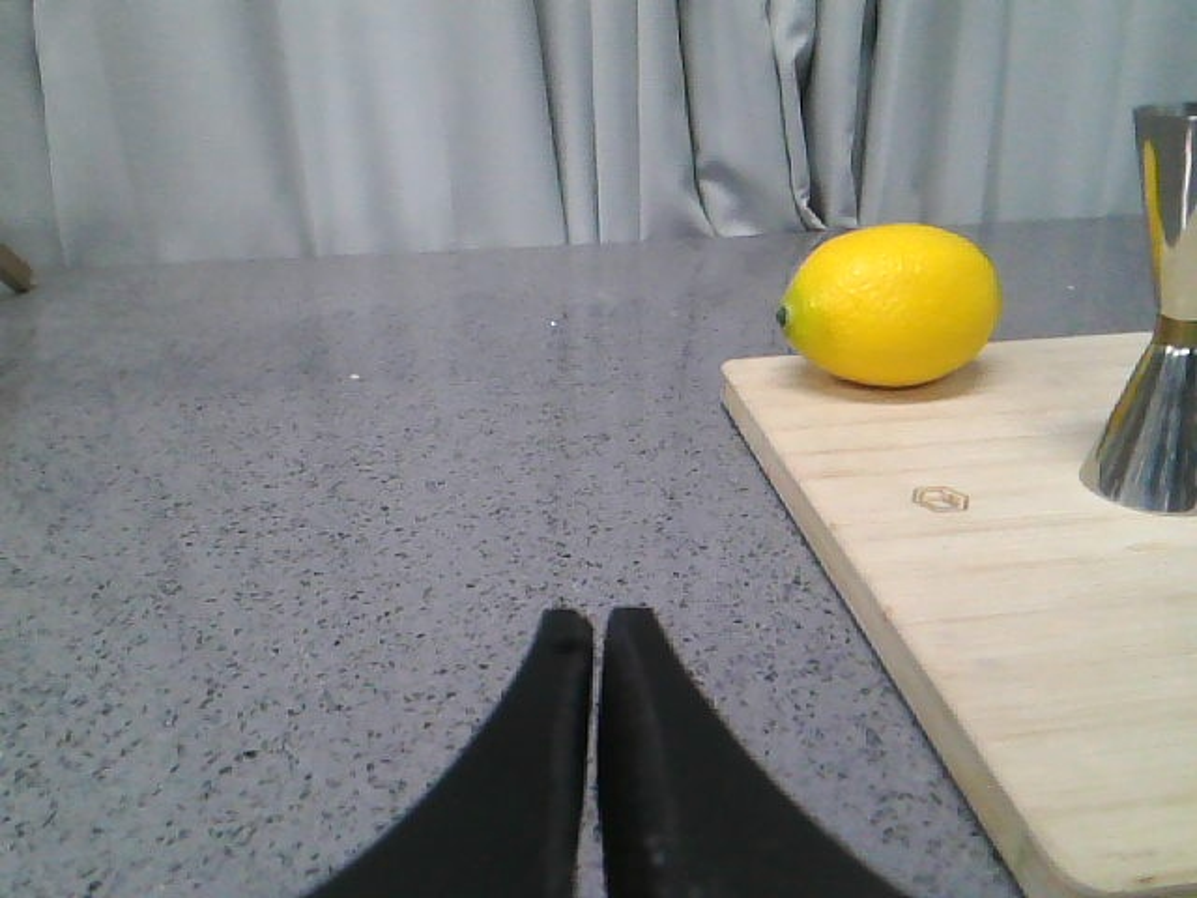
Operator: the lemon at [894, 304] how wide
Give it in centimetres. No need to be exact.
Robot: Approximately 8 centimetres.
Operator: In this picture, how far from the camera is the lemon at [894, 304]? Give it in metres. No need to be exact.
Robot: The lemon at [894, 304] sits about 0.35 metres away.
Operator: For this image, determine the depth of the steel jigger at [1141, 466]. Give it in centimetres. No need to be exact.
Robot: Depth: 28 centimetres.
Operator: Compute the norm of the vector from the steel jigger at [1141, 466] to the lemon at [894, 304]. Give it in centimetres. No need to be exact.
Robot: Just about 10 centimetres.
